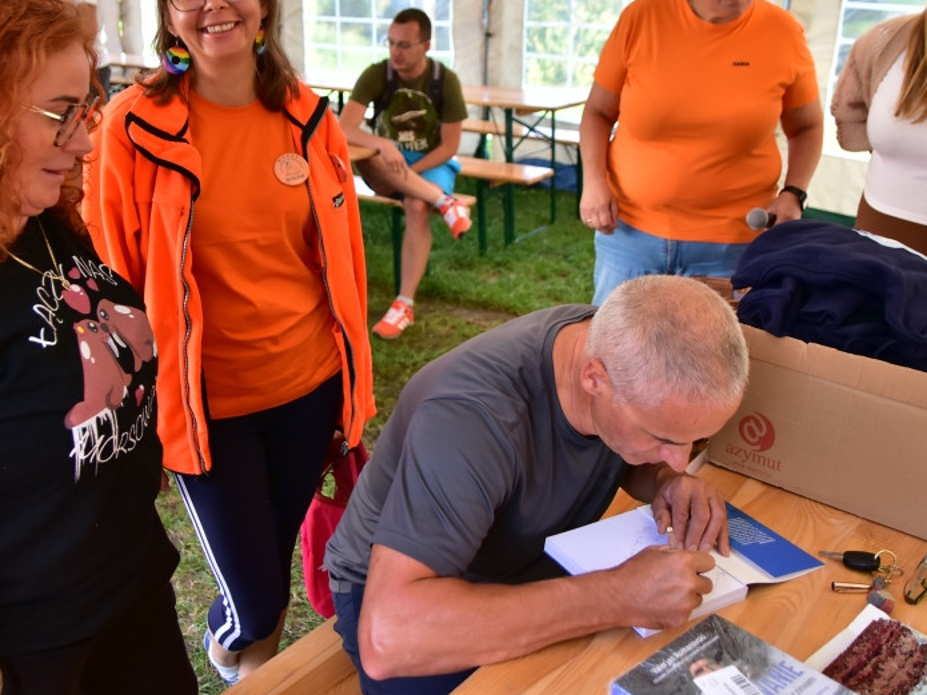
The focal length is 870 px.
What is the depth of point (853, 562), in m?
1.409
